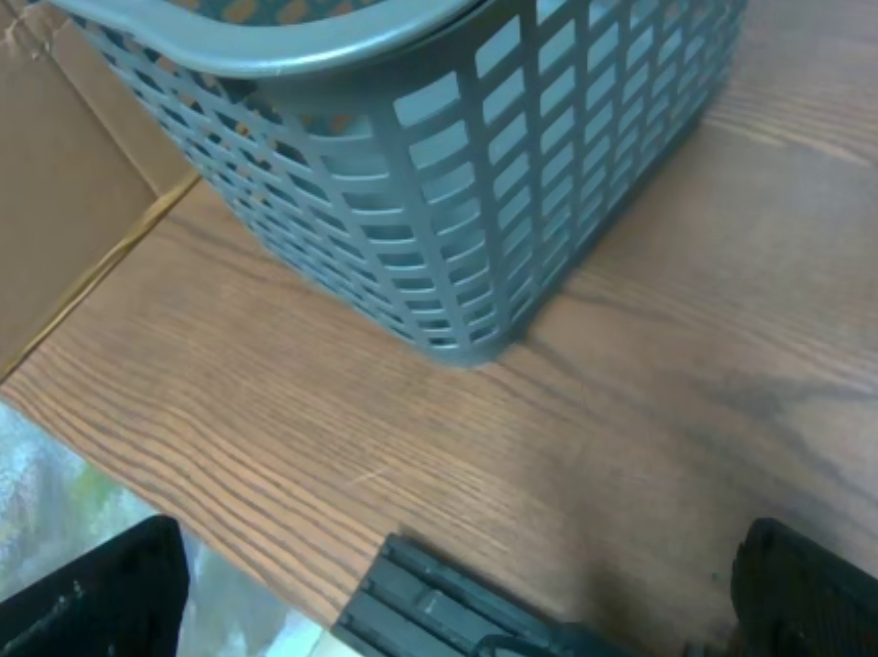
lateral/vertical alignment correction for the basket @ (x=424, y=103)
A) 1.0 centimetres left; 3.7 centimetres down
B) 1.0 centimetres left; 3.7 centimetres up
B)
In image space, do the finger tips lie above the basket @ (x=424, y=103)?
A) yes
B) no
B)
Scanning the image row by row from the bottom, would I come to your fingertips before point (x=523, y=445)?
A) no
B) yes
B)
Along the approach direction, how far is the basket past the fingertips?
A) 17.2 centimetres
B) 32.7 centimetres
A)
